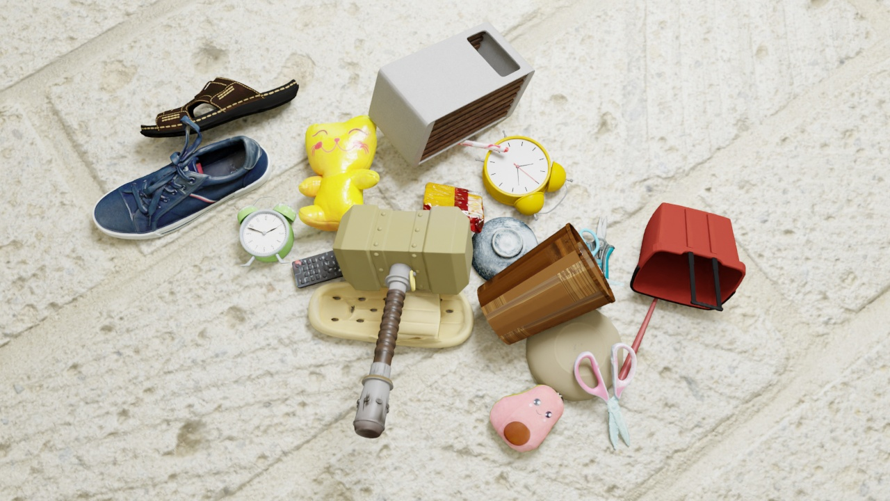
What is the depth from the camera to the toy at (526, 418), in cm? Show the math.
Edges: (502, 439), (552, 388)
Real size across the view ≈ 10.7 cm
Size in pixels = √((552 - 502)² + (439 - 388)²) = 71 px
Focal length ≈ 640 px
Distance from the camera = focal length × real size / size in pixels = 640 × 10.7 / 71 = 96.5 cm
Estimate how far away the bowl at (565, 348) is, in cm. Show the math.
Edges: (532, 376), (621, 340)
Real size across the view ≈ 14.8 cm
Size in pixels = √((621 - 532)² + (376 - 340)²) = 96 px
Distance from the camera = focal length × real size / size in pixels = 640 × 14.8 / 96 = 98.7 cm
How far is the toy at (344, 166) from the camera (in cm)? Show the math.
Edges: (336, 122), (336, 230)
Real size across the view ≈ 17.5 cm
Size in pixels = 230 - 122 = 108 px
Distance from the camera = focal length × real size / size in pixels = 640 × 17.5 / 108 = 103.7 cm
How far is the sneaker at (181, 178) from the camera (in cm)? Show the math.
Edges: (133, 240), (239, 135)
Real size across the view ≈ 23.6 cm
Size in pixels = √((239 - 133)² + (240 - 135)²) = 149 px
Distance from the camera = focal length × real size / size in pixels = 640 × 23.6 / 149 = 101.4 cm
